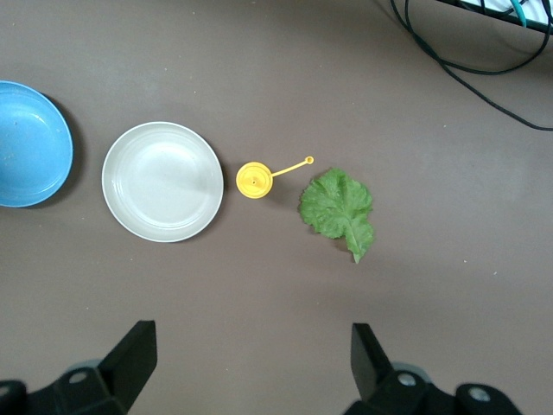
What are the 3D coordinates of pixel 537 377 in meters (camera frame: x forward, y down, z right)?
(0.657, 0.333, 0.513)

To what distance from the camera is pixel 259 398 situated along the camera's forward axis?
64.2cm

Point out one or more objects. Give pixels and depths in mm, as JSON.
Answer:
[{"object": "green lettuce leaf", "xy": [339, 207], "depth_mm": 578}]

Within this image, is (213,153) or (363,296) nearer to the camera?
(213,153)

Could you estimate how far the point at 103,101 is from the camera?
1.807 feet

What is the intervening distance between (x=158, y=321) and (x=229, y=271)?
0.533 ft

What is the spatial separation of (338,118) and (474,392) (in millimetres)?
520

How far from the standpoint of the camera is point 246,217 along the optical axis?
1.932 feet

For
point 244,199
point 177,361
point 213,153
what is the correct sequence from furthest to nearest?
1. point 177,361
2. point 244,199
3. point 213,153

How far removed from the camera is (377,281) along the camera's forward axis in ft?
2.021

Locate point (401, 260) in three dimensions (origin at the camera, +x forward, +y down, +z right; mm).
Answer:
(612, 95, 225)

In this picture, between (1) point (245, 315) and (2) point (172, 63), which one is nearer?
(2) point (172, 63)

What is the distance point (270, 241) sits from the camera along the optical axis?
597mm

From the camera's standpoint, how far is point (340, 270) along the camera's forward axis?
0.610 m

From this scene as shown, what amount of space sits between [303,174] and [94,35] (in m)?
0.409

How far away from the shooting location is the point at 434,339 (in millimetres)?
637

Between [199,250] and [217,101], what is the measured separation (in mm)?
258

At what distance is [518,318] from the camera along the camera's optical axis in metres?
0.638
